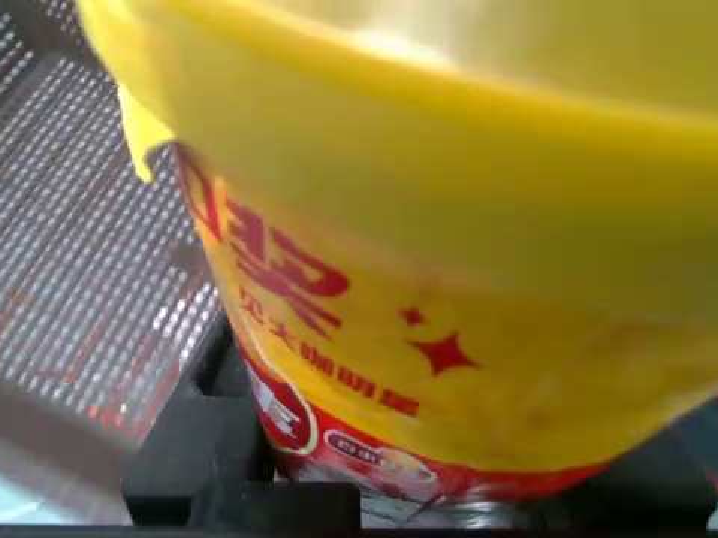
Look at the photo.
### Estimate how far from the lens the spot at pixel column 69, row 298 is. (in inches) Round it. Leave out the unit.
16

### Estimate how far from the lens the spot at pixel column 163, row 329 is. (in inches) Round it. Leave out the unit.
16

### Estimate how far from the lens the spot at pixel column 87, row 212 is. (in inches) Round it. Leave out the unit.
17

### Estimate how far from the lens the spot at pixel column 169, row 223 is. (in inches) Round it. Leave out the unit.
17

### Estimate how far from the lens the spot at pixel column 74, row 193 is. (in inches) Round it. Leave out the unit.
17

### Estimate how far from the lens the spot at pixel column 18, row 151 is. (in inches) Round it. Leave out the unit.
17

